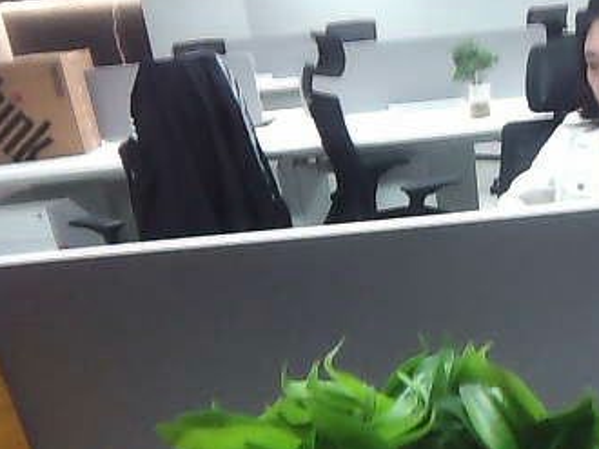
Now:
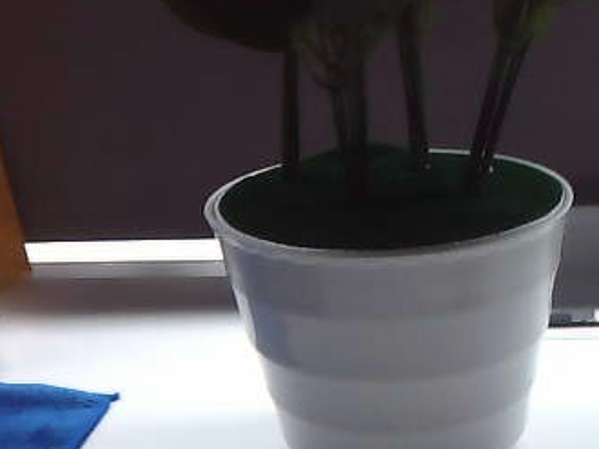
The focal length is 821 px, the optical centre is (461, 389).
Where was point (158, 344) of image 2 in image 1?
out of view
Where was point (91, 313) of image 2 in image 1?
out of view
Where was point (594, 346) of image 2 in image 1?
out of view
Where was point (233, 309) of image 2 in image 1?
out of view
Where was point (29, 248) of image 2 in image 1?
out of view
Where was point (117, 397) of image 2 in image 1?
out of view
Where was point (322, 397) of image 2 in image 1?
out of view
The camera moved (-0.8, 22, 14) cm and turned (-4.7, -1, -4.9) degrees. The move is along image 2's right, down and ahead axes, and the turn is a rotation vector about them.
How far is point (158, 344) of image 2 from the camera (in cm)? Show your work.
Same point in image 1: out of view, so can't triangulate
Estimated depth ≈ 55.4 cm
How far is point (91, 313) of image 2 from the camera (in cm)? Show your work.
Same point in image 1: out of view, so can't triangulate
Estimated depth ≈ 60.3 cm
